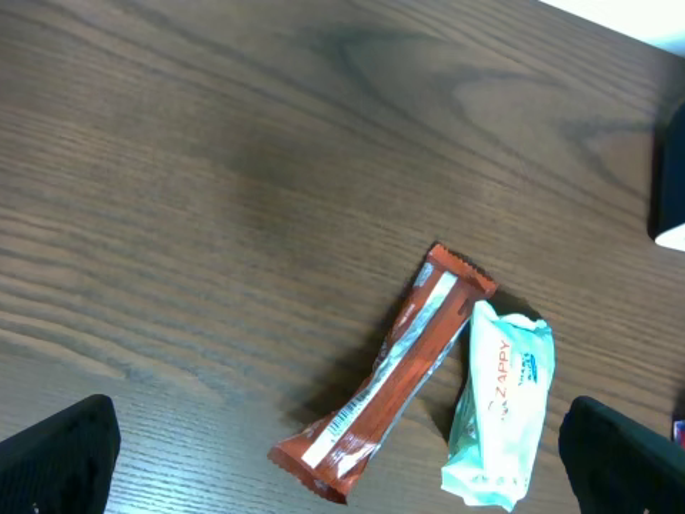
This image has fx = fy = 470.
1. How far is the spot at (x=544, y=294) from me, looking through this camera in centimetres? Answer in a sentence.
The estimated depth of the spot at (x=544, y=294) from the camera is 33.4cm.
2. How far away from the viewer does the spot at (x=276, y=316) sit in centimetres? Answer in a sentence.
Relative to the camera, the spot at (x=276, y=316) sits at a depth of 29.6cm.
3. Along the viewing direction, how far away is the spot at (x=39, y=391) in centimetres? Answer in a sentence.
The spot at (x=39, y=391) appears at a camera distance of 26.3cm.
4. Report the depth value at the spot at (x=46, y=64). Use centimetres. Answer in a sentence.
Relative to the camera, the spot at (x=46, y=64) sits at a depth of 28.9cm.
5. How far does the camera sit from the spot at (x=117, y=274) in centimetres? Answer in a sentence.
Seen from the camera, the spot at (x=117, y=274) lies at a depth of 28.0cm.
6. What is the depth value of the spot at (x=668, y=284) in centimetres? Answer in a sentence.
Looking through the camera, the spot at (x=668, y=284) is about 35.6cm away.
